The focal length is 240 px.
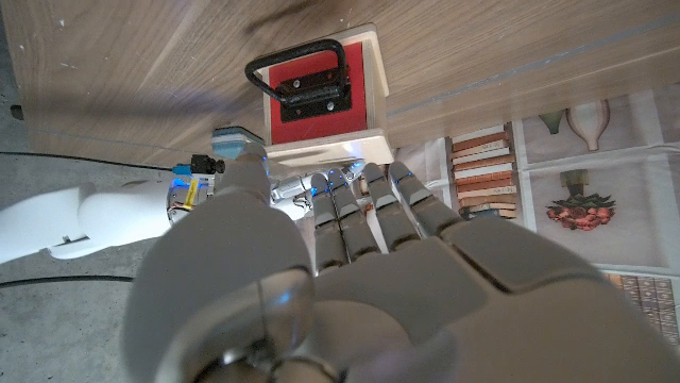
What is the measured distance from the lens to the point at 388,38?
26.7 cm

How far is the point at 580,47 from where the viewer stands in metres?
0.306

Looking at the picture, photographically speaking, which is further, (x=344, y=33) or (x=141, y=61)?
(x=141, y=61)

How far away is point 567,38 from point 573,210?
14.80 inches

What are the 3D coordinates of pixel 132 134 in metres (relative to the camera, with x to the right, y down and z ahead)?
(-0.432, -0.124, 0.504)

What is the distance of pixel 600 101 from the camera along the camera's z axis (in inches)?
19.03

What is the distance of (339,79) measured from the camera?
0.811 feet

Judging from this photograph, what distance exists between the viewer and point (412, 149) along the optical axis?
73.9 cm

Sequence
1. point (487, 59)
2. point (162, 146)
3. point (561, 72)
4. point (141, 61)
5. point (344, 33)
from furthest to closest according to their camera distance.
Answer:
point (162, 146)
point (561, 72)
point (487, 59)
point (141, 61)
point (344, 33)

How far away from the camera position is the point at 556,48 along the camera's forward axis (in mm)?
305

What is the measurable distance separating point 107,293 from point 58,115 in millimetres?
538

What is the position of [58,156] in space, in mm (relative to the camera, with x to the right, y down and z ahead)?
(-721, -98, 617)

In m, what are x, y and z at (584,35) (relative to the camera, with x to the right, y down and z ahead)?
(0.299, -0.178, 0.283)

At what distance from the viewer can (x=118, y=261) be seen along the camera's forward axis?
0.731m

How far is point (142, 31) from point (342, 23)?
0.197m

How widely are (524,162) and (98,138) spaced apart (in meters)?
0.969

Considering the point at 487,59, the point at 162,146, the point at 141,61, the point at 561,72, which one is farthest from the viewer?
the point at 162,146

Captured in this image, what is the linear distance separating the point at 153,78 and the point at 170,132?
0.228m

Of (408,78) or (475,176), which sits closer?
(408,78)

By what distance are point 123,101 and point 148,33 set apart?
0.192m

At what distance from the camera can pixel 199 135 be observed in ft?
1.765

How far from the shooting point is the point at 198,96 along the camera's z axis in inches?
14.32

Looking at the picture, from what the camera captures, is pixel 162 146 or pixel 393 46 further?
pixel 162 146
